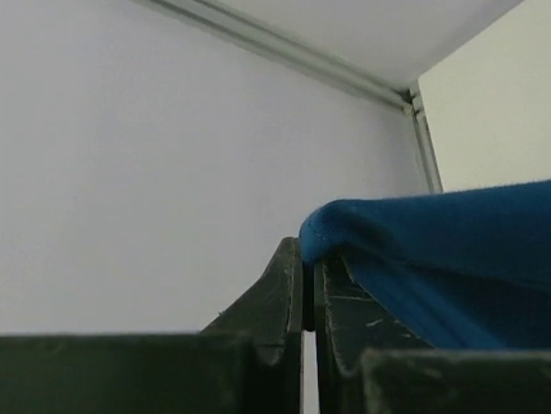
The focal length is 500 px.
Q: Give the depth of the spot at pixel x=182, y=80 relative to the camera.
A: Approximately 57.4 cm.
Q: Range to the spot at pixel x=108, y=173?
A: Its depth is about 47.7 cm.
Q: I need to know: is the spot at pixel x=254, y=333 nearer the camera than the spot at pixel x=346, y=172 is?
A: Yes
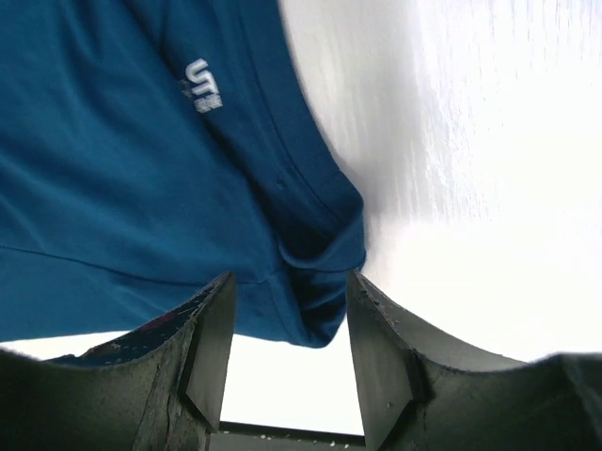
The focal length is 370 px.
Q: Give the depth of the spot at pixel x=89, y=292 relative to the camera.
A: Approximately 26.3 cm.
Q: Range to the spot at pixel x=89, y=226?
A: Its depth is about 23.2 cm.
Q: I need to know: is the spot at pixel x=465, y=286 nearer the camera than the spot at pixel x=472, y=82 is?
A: No
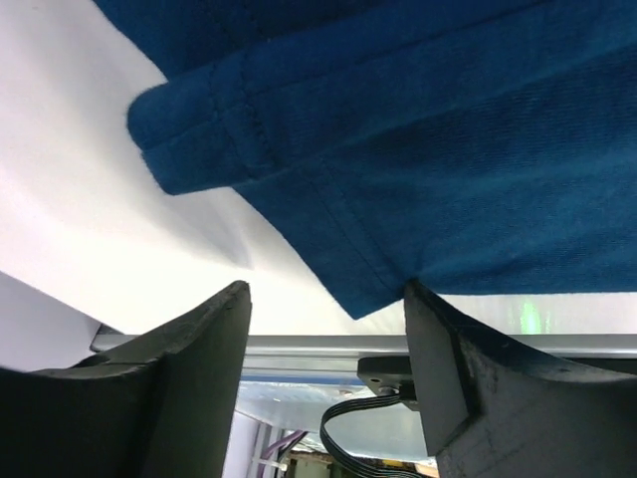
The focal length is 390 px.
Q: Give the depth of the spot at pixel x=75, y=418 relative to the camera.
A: Approximately 5.3 cm.
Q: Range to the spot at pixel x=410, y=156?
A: Its depth is about 9.2 cm.
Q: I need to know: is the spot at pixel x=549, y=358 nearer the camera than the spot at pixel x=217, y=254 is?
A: Yes
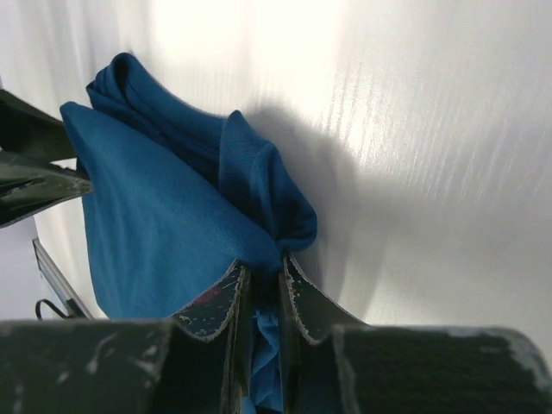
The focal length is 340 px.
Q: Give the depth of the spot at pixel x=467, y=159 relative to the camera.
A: Approximately 10.7 cm.
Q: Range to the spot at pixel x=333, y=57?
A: Its depth is about 13.0 cm.
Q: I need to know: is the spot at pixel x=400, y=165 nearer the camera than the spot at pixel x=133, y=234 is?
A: Yes
